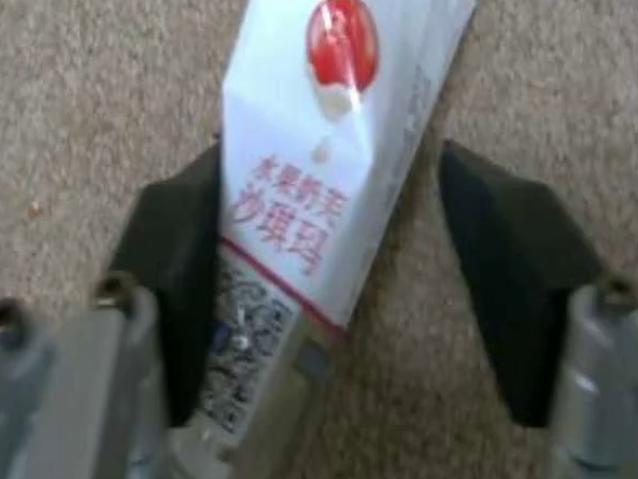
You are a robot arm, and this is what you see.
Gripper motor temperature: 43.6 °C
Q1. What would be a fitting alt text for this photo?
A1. A white packet with red Chinese characters lies on a brownish speckled surface between the jaws of a gripper.

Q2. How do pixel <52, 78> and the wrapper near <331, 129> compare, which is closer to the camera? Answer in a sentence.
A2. Of pixel <52, 78> and the wrapper near <331, 129>, the camera is closer to the wrapper near <331, 129>.

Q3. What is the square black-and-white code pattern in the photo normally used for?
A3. Being scanned to open a link or information

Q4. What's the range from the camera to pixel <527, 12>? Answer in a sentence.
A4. Seen from the camera, pixel <527, 12> lies at a depth of 140mm.

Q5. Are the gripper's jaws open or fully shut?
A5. The gripper's jaws are open, with a gap between them.

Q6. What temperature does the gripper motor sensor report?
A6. 43.6 °C

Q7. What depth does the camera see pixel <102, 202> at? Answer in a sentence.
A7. Pixel <102, 202> is at a depth of 141mm.

